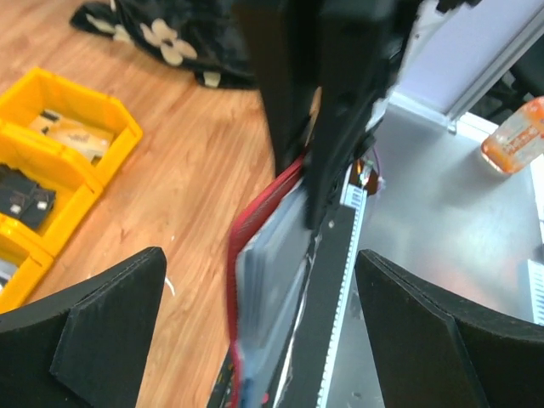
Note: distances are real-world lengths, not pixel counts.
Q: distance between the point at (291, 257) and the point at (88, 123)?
21.3 inches
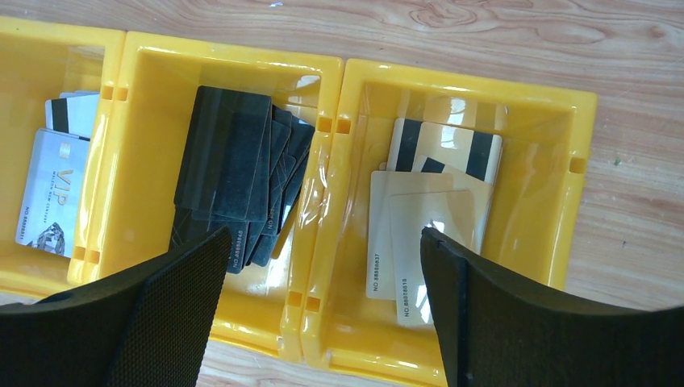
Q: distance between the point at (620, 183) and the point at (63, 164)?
15.3 inches
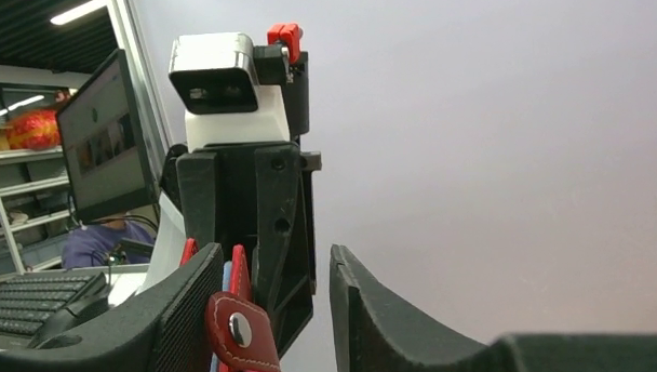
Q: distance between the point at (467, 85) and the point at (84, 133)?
22.7 inches
